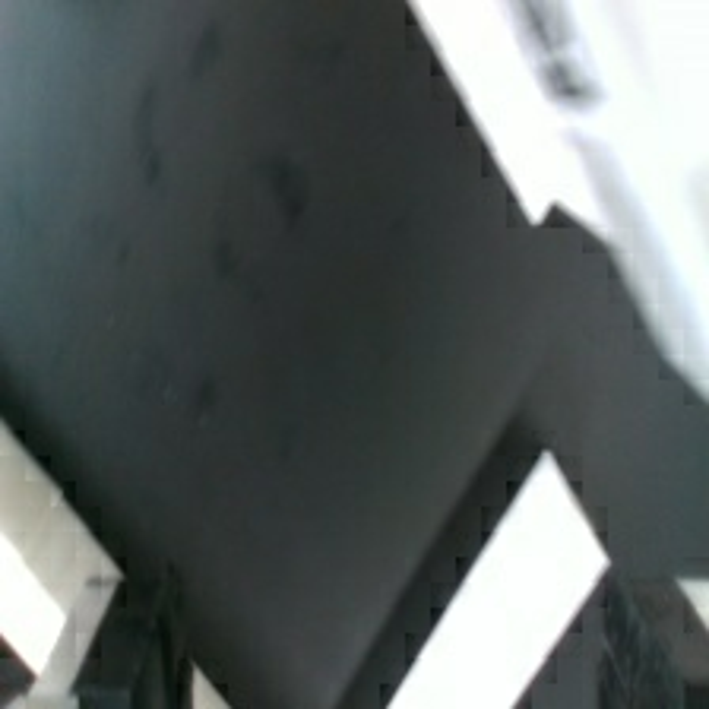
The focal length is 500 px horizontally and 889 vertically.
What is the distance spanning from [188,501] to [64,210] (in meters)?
0.085

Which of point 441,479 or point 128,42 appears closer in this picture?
point 128,42

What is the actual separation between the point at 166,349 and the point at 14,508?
0.070 metres

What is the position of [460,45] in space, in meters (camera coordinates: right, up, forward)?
(0.039, 0.066, 0.193)

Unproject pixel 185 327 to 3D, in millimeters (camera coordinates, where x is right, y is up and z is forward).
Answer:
(-74, 5, 211)

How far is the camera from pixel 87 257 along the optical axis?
8.09 inches

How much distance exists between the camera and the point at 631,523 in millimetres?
228

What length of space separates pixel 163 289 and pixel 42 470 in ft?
0.244

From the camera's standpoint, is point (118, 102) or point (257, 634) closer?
point (118, 102)

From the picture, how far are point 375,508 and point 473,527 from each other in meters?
0.045

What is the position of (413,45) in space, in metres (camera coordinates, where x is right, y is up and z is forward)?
(0.021, 0.066, 0.193)

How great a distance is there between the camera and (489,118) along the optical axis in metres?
0.198

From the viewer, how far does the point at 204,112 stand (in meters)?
0.196

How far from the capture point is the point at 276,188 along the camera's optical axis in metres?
0.202

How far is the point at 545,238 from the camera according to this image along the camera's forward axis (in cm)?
20.7

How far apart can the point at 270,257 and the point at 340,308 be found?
0.102 feet

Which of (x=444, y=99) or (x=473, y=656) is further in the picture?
(x=473, y=656)

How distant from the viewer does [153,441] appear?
0.220 meters

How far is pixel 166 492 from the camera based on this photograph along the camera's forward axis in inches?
8.84

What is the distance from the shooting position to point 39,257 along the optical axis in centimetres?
20.5
